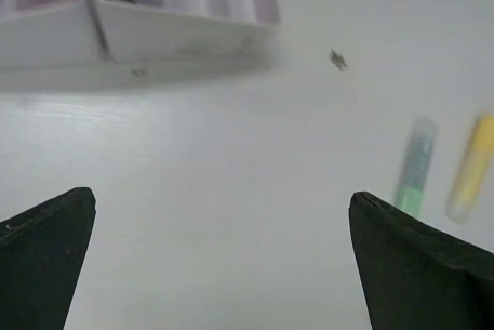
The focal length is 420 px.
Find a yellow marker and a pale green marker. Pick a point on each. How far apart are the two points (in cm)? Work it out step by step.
Yellow marker: pixel (490, 126), depth: about 43.9 cm
Pale green marker: pixel (423, 140), depth: about 43.2 cm
Gap across the image: about 7.6 cm
Depth gap = 43.9 - 43.2 = 0.7 cm
Straight-line distance = sqrt(gap across the image^2 + depth gap^2) = sqrt(7.6^2 + 0.7^2) = 7.6 cm
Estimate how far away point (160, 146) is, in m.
0.39
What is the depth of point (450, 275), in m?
0.08
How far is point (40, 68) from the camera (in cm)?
37.1
